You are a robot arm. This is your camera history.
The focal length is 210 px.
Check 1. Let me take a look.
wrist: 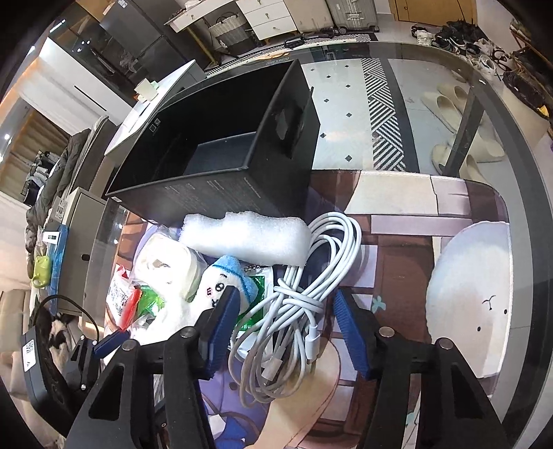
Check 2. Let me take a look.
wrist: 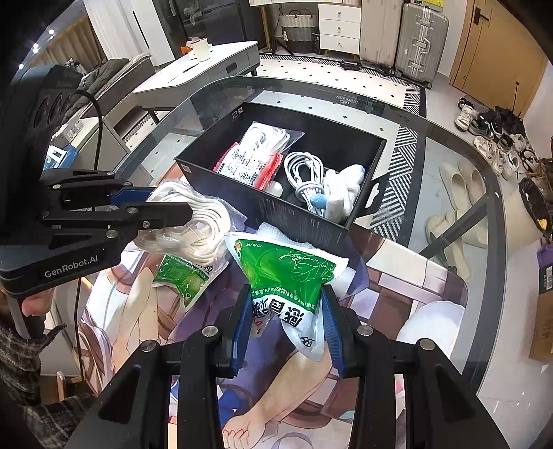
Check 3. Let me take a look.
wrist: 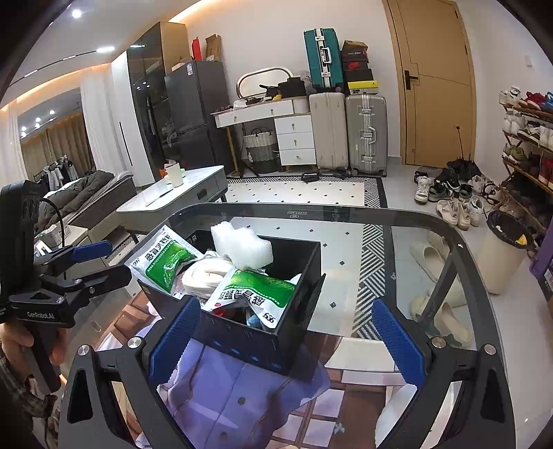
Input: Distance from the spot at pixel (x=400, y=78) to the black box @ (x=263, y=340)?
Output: 93.4 inches
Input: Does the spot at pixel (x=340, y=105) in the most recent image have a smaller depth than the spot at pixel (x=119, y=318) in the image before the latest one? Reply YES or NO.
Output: NO
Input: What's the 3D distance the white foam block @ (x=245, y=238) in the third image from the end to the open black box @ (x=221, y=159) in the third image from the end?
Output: 5.2 inches
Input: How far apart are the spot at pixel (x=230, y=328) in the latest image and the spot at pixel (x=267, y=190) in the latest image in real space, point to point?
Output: 64.4 inches
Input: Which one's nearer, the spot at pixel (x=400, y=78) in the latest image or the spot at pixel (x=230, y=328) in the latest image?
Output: the spot at pixel (x=230, y=328) in the latest image
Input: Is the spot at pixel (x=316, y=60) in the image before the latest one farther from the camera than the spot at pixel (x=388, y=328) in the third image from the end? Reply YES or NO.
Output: YES
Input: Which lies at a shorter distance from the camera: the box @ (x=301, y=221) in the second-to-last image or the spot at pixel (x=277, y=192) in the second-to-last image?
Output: the box @ (x=301, y=221) in the second-to-last image
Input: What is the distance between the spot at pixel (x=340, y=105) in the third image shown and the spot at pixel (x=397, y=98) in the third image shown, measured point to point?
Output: 29.3 inches
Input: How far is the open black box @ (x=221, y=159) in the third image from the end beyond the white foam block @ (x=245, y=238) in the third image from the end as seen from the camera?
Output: 3.5 inches
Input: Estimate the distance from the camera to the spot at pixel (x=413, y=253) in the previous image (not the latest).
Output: 7.8 inches
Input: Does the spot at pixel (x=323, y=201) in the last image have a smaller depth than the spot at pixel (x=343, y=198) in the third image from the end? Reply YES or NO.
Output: NO
